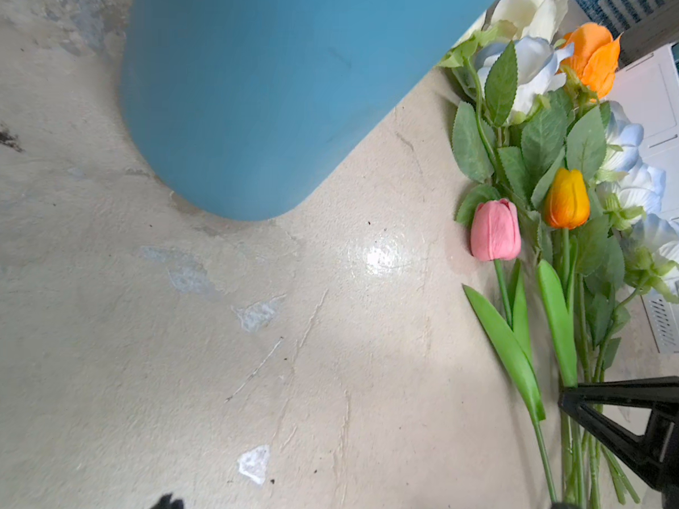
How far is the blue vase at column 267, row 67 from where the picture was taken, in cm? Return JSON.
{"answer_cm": 10.4}
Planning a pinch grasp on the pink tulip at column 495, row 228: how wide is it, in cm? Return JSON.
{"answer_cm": 3.3}
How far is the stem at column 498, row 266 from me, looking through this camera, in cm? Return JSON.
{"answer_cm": 28.9}
